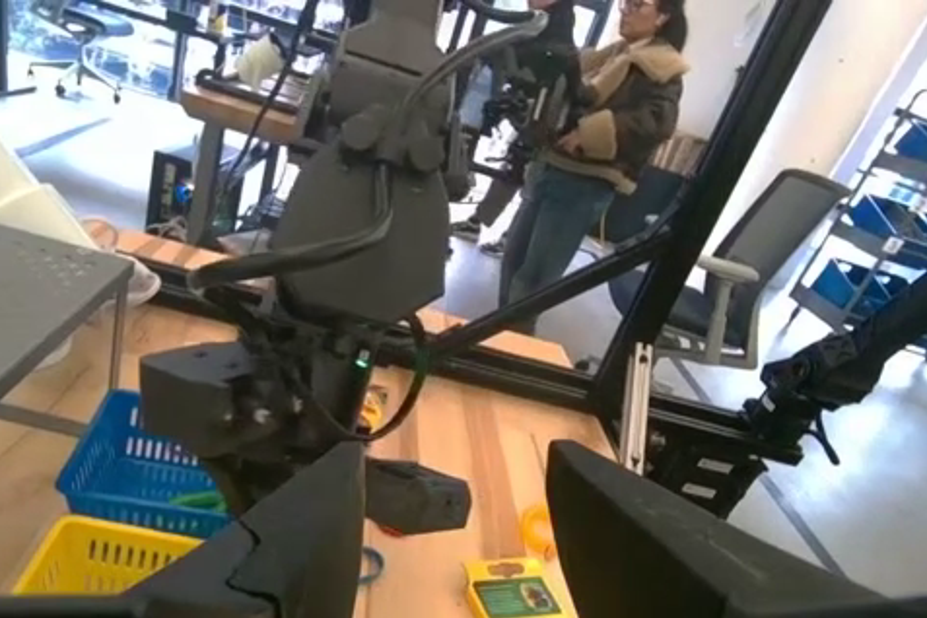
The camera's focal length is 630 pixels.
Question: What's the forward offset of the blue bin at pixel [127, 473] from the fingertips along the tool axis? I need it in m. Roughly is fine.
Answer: For the fingertips to be even with the blue bin at pixel [127, 473], the arm must advance 0.31 m.

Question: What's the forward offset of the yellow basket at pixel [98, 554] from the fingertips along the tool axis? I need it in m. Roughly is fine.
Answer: For the fingertips to be even with the yellow basket at pixel [98, 554], the arm must advance 0.20 m.

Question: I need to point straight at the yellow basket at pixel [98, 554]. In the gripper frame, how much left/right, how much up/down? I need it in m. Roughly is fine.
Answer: The alignment correction needed for the yellow basket at pixel [98, 554] in the gripper's frame is 0.19 m to the left and 0.17 m down.

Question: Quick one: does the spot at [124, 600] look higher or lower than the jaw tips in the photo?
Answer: The spot at [124, 600] is lower in the photo.

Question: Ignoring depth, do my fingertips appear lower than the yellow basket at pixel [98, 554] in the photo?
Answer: No.

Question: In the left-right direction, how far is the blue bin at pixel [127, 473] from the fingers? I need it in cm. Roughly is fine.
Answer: Laterally, the blue bin at pixel [127, 473] lies away from the gripper tips by 22 cm to the left.

